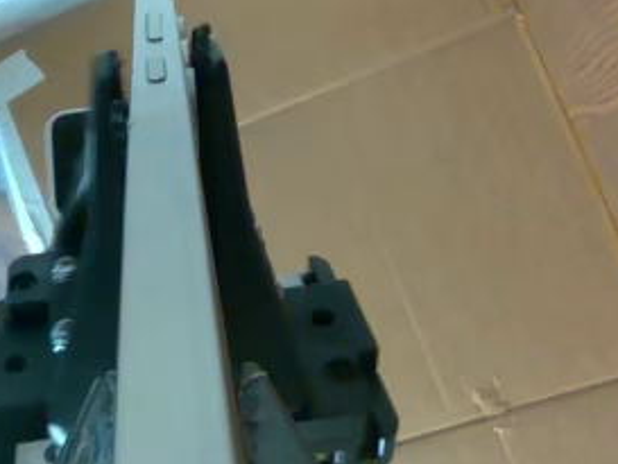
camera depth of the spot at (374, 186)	81.6 centimetres.
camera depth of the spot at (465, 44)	80.2 centimetres.
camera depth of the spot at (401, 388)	82.4 centimetres.
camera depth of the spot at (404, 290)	81.9 centimetres.
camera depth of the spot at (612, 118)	67.3 centimetres.
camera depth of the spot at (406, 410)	82.5 centimetres.
